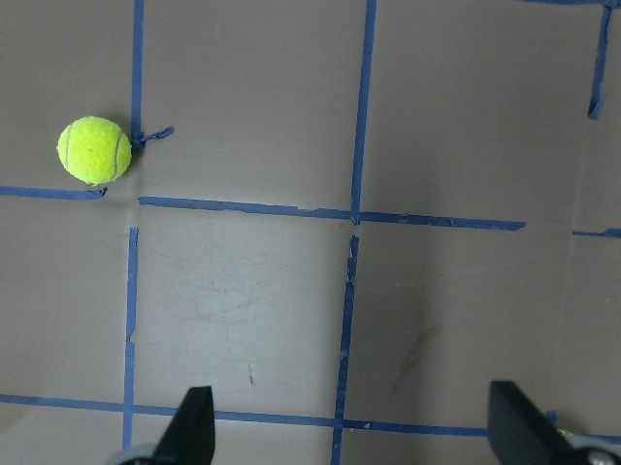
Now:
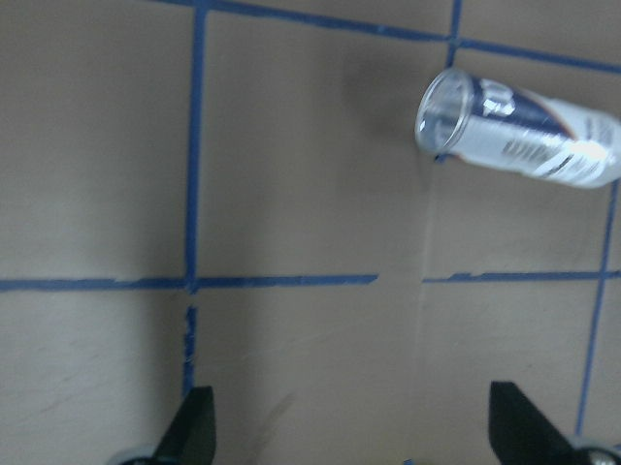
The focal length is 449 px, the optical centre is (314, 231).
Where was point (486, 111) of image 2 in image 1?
out of view
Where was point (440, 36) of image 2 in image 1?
out of view
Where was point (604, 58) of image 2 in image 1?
out of view
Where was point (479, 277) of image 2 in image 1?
out of view
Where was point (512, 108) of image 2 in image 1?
out of view
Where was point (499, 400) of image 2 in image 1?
on the gripper
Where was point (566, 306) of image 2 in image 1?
out of view
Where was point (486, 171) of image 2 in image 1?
out of view
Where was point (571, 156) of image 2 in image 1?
out of view
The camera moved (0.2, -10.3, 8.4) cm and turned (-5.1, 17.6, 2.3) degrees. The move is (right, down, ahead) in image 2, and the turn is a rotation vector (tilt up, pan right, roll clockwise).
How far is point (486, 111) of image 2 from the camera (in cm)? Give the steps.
Match in image 1: out of view, so can't triangulate
Depth ≈ 37.8 cm
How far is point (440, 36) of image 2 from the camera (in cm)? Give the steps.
Match in image 1: out of view, so can't triangulate
Depth ≈ 44.3 cm
